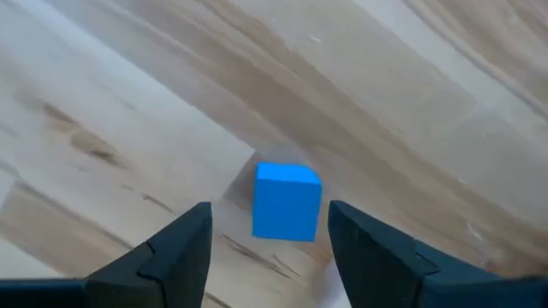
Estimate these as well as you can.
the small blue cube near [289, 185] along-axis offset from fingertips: 3.2 cm
